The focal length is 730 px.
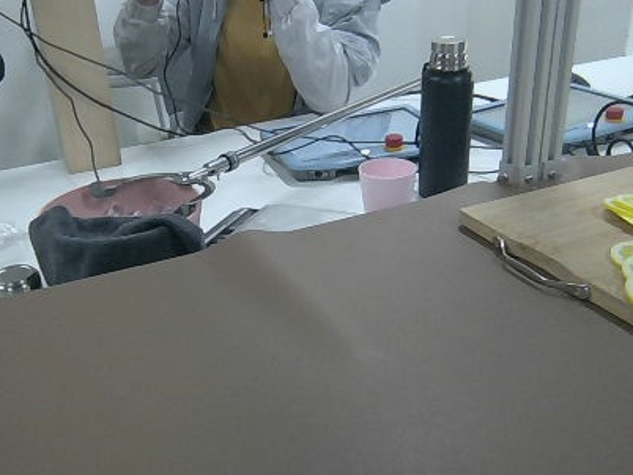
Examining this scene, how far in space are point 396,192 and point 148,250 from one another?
35.0 centimetres

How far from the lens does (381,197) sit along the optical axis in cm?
97.5

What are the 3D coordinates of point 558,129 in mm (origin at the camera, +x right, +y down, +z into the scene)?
(269, -120, 847)

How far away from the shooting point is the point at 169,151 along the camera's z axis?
4.388 feet

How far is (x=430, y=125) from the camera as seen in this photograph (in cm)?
104.7

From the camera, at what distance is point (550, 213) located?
753 millimetres

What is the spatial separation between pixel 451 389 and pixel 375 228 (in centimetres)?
27.1

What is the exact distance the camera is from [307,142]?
1253mm

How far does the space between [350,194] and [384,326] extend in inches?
21.10

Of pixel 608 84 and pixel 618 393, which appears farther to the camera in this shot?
pixel 608 84

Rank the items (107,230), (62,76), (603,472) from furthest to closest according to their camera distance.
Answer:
(62,76) > (107,230) > (603,472)

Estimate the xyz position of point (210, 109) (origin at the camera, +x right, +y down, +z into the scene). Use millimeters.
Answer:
(-244, -294, 1670)

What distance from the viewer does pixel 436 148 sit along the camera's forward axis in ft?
3.452

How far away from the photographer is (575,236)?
0.704 meters

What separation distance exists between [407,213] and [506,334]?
0.241 meters

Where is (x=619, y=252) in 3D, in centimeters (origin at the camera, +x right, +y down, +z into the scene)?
(26.4, 1.3, 66.3)

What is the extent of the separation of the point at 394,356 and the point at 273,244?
0.701 ft

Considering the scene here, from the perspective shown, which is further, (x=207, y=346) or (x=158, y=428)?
(x=207, y=346)

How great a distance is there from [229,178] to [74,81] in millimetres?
302

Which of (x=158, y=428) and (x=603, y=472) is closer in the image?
(x=603, y=472)

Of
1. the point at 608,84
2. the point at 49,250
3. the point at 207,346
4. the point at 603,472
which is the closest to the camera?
the point at 603,472

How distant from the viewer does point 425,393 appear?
526 mm

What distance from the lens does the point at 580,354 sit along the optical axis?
566 millimetres
